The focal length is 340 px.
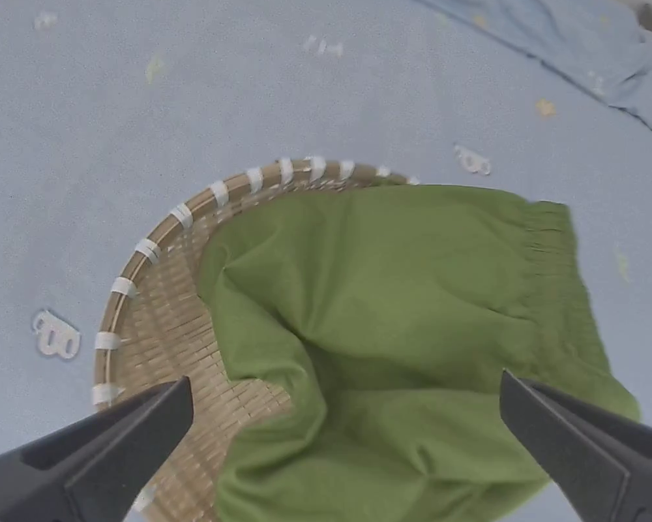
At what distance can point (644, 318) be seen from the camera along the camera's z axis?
1.028 feet

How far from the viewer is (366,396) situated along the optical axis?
19.0cm

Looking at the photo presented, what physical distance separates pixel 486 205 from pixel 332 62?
277mm

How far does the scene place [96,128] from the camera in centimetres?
29.0

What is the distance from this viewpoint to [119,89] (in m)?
0.308

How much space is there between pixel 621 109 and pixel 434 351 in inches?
24.45

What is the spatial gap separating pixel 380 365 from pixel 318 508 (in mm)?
90

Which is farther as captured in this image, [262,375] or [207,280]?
[207,280]

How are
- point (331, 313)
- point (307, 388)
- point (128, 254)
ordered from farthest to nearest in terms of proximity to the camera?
point (128, 254), point (331, 313), point (307, 388)

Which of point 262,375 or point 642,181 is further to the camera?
point 642,181

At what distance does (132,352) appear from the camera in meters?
0.177

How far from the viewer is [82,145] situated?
283 millimetres

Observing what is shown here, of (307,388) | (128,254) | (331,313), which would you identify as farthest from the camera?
(128,254)

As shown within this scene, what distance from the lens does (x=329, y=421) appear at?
0.180 m

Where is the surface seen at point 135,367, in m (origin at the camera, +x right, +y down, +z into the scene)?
(-0.108, 0.062, 0.177)

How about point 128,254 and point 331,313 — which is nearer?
point 331,313

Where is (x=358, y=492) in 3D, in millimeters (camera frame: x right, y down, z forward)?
(14, 109, 143)

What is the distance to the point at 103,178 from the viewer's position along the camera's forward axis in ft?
0.906

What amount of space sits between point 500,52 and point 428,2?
0.142 m

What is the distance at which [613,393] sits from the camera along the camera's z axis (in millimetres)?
152

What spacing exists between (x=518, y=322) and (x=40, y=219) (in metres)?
0.388

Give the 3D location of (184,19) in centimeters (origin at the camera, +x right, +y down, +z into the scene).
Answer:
(-18.9, -30.4, 35.2)

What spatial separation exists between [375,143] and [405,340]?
212mm
